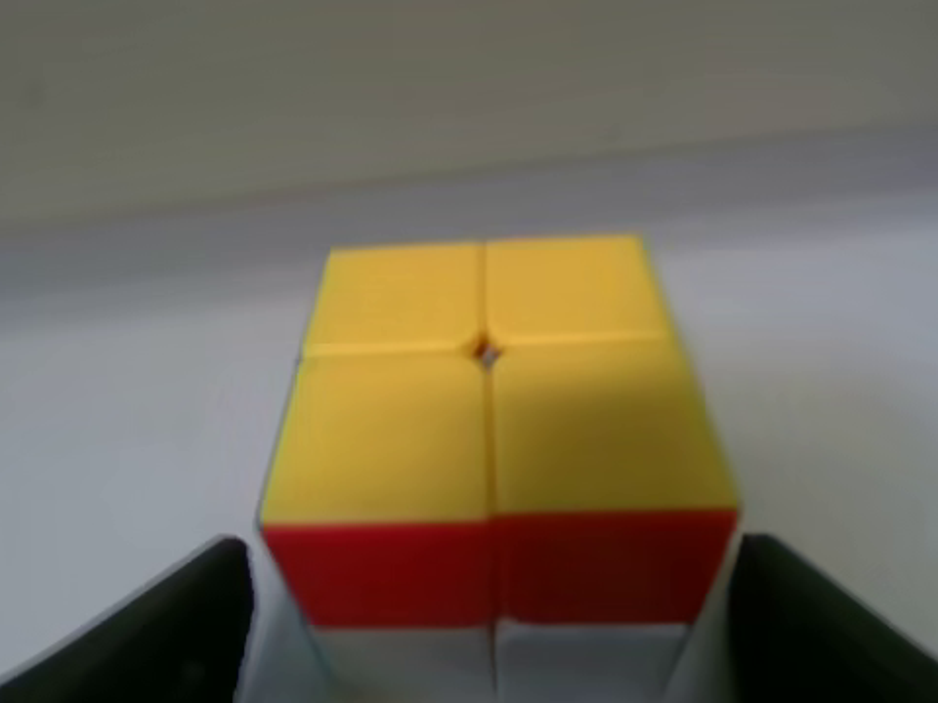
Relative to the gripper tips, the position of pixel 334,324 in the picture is higher.
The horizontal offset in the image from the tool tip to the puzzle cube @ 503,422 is 7 mm to the right.
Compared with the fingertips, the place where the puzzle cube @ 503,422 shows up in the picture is higher.
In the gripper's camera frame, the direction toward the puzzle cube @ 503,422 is up.
